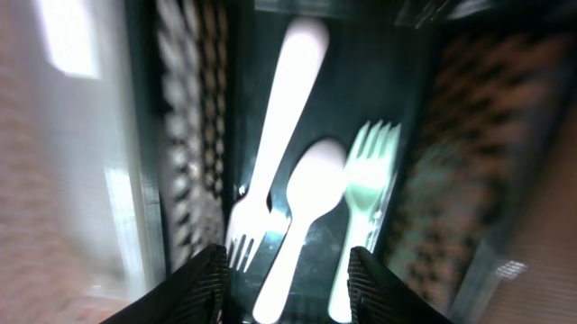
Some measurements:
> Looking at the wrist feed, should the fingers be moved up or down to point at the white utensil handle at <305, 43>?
up
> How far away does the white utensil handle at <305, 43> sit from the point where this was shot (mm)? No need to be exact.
150 mm
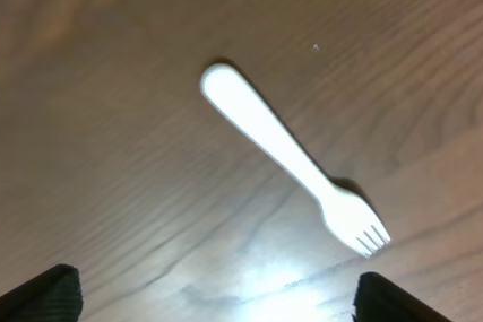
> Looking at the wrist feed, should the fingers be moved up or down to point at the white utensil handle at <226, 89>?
up
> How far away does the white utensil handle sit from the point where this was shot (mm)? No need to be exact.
215 mm
